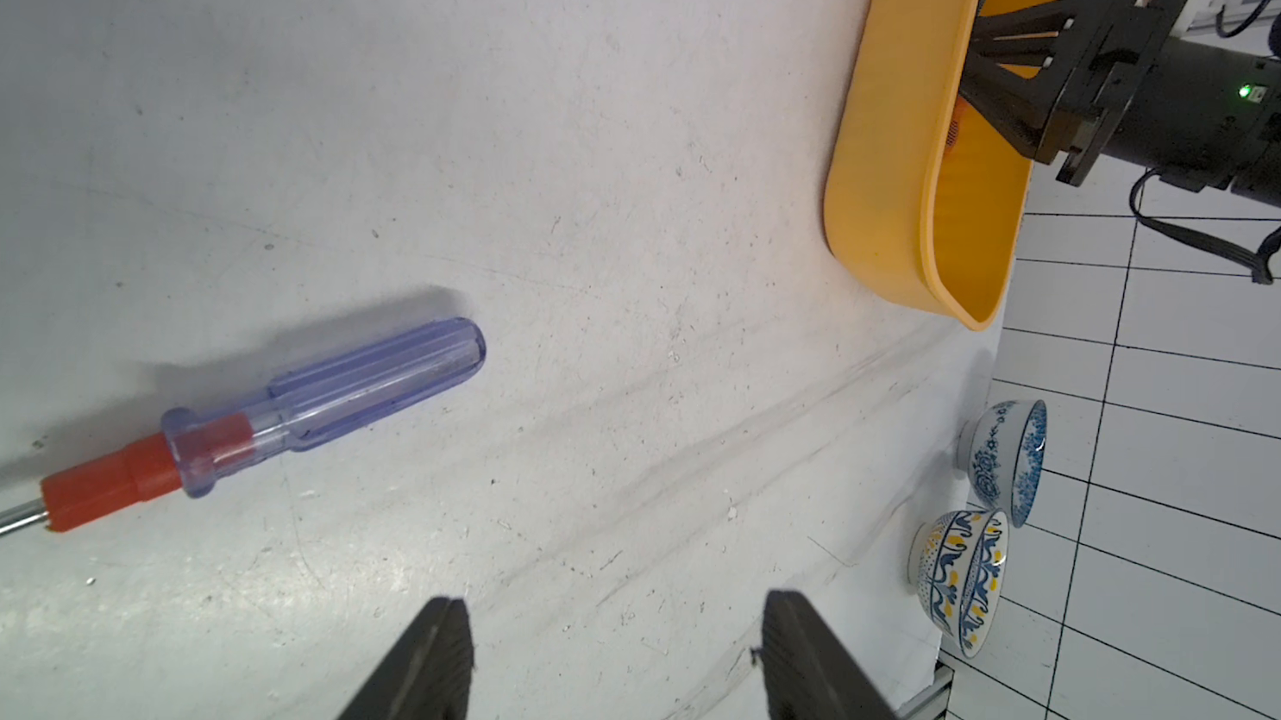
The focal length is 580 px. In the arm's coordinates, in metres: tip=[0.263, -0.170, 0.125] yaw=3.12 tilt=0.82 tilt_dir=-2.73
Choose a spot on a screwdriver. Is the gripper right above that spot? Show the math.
Screwdriver: pixel (327, 398)
Going straight down, the gripper lands at: (358, 440)
Error right in the image ≈ -0.008 m
Error up in the image ≈ 0.014 m
Image right, in the arm's axes = (cos(yaw), sin(yaw)) = (cos(3.12), sin(3.12)) = (-1.000, 0.022)
Image up, in the arm's axes = (-sin(yaw), cos(yaw)) = (-0.022, -1.000)
Move = error right · image right + error up · image up = -0.008 · (-1.000, 0.022) + 0.014 · (-0.022, -1.000) = (0.008, -0.014) m
Target = tip + move = (0.263, -0.170) + (0.008, -0.014) = (0.271, -0.184) m
Length of the move = √(0.008² + (-0.014)²) = 0.016 m
Lined up (within 0.02 m)? 0.016 < 0.02, so yes
